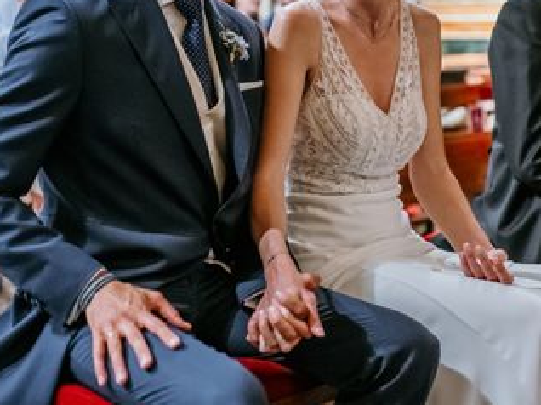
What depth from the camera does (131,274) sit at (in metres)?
2.33

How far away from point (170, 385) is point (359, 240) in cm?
93

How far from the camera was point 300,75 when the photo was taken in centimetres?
283

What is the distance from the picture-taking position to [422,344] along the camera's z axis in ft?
7.80

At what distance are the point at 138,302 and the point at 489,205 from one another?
5.57 ft

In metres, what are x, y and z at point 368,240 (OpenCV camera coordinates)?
(0.23, 0.09, 2.91)

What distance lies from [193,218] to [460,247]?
847 millimetres

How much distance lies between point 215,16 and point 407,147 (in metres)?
0.66

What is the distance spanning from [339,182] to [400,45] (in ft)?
1.22

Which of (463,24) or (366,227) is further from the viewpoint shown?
(463,24)

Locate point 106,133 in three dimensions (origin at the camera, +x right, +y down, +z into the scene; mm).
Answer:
(-304, -128, 2299)

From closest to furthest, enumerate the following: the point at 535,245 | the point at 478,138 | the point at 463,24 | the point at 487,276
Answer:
1. the point at 487,276
2. the point at 535,245
3. the point at 478,138
4. the point at 463,24

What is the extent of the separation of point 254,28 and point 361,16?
345 mm

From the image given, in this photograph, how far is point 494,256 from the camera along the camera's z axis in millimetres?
2740

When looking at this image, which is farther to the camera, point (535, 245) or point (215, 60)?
point (535, 245)

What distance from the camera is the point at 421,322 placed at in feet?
8.84

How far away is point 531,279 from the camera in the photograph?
2.83 m

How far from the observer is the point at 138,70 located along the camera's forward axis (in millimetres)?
2320

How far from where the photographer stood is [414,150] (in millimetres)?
3014

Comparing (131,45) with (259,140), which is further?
(259,140)

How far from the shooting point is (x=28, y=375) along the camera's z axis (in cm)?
229

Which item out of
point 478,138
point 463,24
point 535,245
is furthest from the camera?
point 463,24

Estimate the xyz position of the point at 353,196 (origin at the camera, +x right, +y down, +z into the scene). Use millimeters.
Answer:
(194, -14, 2931)
